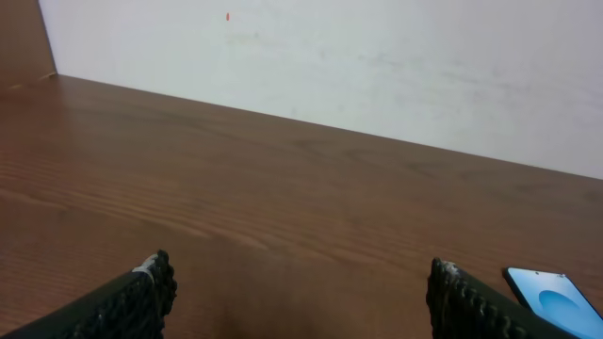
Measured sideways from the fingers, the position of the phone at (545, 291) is 25.3 centimetres right.
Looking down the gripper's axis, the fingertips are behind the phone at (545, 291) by 16.0 centimetres.
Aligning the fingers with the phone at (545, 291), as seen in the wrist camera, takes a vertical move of 18.3 centimetres down.
